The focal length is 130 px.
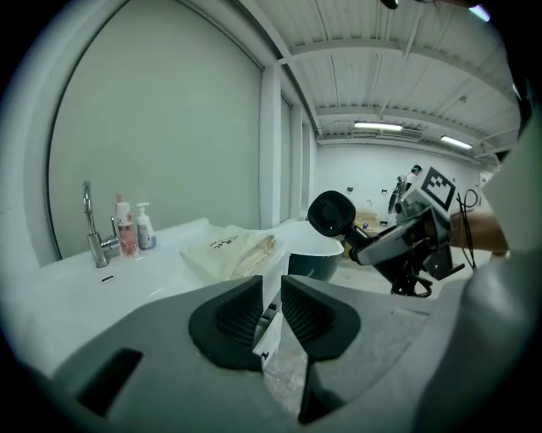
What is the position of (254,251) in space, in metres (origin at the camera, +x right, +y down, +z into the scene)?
(-0.050, 0.107, 0.362)

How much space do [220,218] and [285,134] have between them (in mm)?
1776

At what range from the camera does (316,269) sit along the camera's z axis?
0.662m

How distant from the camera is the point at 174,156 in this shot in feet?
1.826

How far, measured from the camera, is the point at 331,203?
0.198m

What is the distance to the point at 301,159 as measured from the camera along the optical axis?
84.37 inches

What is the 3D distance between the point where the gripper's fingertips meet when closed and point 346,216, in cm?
14.0

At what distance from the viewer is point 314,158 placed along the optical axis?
3325 millimetres

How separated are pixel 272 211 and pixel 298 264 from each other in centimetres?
81.0

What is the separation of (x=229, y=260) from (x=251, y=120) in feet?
4.348

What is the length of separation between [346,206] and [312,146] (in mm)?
3461

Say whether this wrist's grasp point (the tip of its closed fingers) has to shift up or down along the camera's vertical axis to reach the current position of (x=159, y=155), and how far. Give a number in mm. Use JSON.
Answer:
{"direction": "up", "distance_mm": 355}

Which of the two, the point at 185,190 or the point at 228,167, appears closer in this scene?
the point at 185,190

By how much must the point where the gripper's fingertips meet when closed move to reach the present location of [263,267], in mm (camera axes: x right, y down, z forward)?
(-29, 87, 213)

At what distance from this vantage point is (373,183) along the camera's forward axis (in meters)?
3.282

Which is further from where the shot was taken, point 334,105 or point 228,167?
point 334,105

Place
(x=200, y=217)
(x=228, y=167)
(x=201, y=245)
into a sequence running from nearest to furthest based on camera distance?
(x=201, y=245) → (x=200, y=217) → (x=228, y=167)

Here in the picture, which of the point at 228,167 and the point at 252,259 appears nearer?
the point at 252,259

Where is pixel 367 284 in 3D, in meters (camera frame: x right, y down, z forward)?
(1.086, 0.788, 1.134)

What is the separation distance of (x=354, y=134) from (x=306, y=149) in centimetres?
194.7

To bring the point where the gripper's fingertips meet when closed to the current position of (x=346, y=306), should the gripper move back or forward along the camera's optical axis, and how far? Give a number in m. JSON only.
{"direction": "back", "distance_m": 0.056}

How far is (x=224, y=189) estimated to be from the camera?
3.082 feet

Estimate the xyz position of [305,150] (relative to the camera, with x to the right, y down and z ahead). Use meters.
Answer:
(0.783, -1.513, 2.734)

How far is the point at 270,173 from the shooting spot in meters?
1.319

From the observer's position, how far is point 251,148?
1169 mm

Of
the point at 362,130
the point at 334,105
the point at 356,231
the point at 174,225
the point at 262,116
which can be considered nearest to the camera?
the point at 356,231

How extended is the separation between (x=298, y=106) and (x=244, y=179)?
80.16 inches
